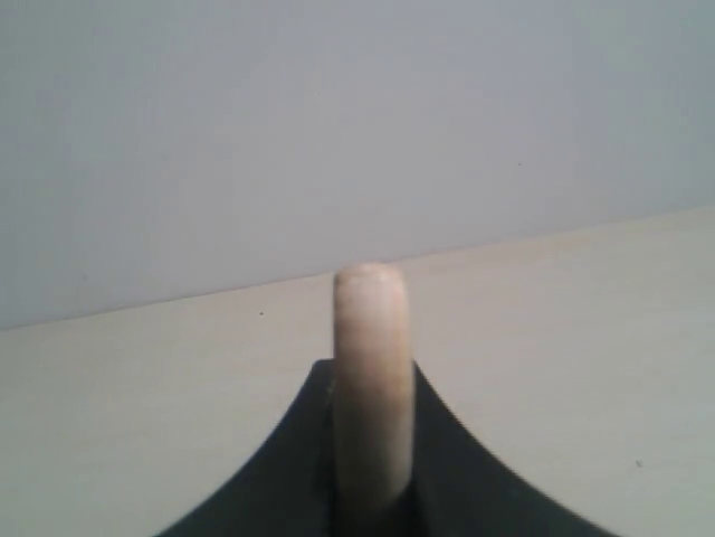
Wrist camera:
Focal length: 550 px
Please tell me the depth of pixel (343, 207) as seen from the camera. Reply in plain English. Pixel (343, 207) sits 22.0 inches from the camera.
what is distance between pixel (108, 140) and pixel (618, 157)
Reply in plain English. The distance of pixel (108, 140) from pixel (618, 157) is about 19.2 inches.
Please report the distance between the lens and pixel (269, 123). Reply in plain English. Pixel (269, 123) sits 20.5 inches from the camera.
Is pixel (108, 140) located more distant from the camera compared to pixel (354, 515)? yes
